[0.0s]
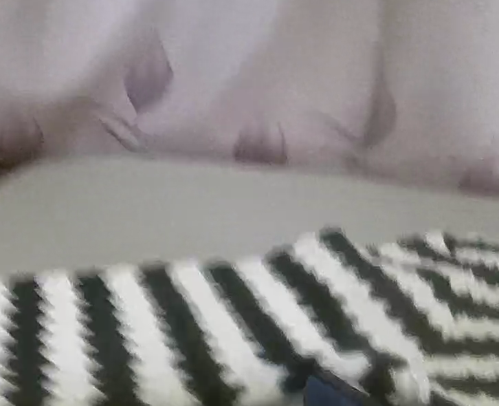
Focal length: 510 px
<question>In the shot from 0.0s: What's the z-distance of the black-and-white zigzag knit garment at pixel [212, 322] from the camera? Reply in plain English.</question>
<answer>The black-and-white zigzag knit garment at pixel [212, 322] sits about 28.6 centimetres away.</answer>
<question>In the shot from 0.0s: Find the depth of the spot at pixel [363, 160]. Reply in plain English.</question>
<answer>Close to 55.5 centimetres.</answer>
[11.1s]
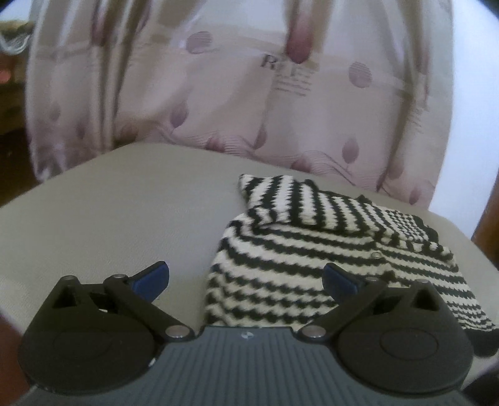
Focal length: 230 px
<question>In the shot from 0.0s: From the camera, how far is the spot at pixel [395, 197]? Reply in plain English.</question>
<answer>Maybe 51.6 centimetres.</answer>
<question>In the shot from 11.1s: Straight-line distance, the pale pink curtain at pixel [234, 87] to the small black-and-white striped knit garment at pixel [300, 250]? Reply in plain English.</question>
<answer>50.3 centimetres</answer>
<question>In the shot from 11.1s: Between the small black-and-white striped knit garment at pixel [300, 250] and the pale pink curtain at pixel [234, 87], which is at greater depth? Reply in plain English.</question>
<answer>The more distant is the pale pink curtain.</answer>
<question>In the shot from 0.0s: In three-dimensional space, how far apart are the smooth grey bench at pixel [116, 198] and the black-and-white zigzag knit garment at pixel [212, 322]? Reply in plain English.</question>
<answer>It's about 22.5 centimetres.</answer>
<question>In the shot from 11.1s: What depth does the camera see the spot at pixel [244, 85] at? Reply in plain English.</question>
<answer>Estimated at 58.5 centimetres.</answer>
